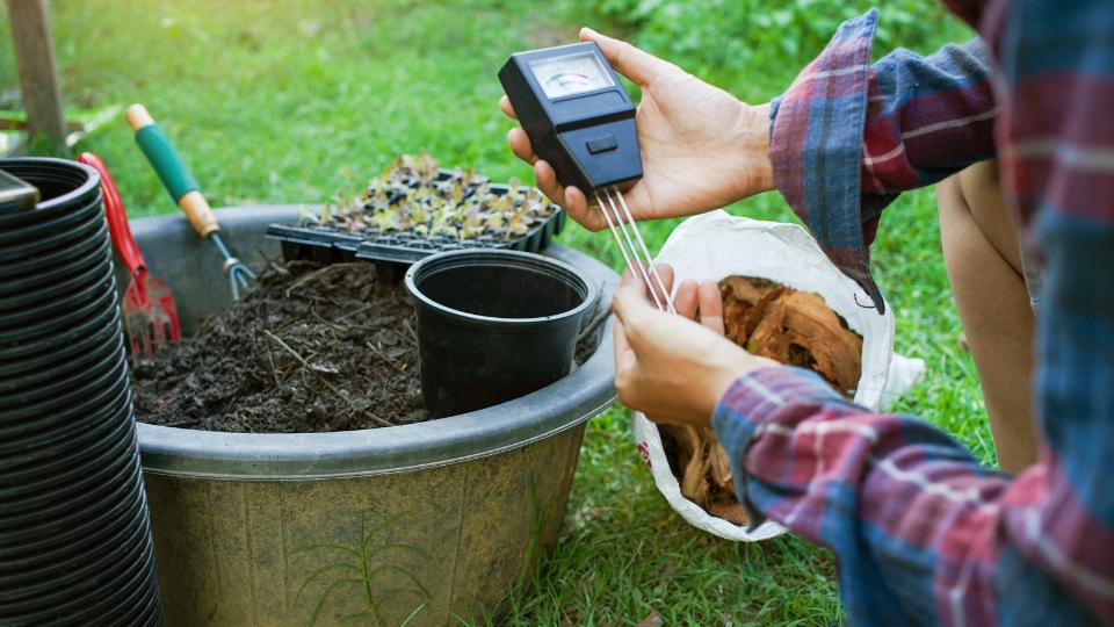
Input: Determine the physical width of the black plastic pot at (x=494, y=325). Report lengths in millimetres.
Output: 171mm
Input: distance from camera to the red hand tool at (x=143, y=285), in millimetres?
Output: 1439mm
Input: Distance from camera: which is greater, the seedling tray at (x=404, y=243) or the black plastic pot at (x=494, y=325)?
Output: The seedling tray
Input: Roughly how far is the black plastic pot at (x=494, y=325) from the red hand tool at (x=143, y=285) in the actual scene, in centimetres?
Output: 51.0cm
